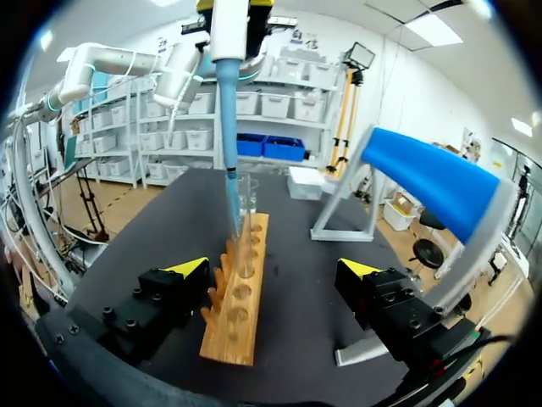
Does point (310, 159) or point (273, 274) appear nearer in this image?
point (273, 274)

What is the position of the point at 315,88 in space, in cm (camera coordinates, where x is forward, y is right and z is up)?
(137.2, 37.0, 99.1)

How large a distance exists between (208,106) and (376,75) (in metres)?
2.261

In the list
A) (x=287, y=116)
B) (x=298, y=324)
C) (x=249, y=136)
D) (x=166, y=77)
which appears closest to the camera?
(x=298, y=324)

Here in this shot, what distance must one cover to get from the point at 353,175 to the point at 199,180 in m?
0.537

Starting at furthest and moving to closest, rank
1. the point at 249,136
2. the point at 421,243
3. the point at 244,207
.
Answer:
the point at 249,136 > the point at 421,243 > the point at 244,207

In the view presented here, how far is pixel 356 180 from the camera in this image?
8.121 feet

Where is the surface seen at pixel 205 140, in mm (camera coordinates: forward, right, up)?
(1806, -767, 641)

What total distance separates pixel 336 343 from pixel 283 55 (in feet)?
8.342

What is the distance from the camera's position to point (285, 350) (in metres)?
0.177

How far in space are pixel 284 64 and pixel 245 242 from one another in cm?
184.9

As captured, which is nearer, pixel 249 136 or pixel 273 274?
pixel 273 274

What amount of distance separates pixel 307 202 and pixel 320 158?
1593 mm

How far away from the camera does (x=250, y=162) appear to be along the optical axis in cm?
226.8

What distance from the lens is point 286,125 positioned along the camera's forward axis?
2.177 metres

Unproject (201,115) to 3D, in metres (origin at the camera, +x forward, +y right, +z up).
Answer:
(1.650, -0.784, 0.879)

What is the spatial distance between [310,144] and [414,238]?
72.30 inches

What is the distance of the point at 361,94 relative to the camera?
1.912 meters

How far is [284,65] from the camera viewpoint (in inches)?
55.77

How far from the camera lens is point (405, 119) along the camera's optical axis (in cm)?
202.1

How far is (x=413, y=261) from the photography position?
130.7 cm

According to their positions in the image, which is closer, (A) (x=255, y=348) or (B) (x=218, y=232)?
(A) (x=255, y=348)

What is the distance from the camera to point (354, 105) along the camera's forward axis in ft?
5.406
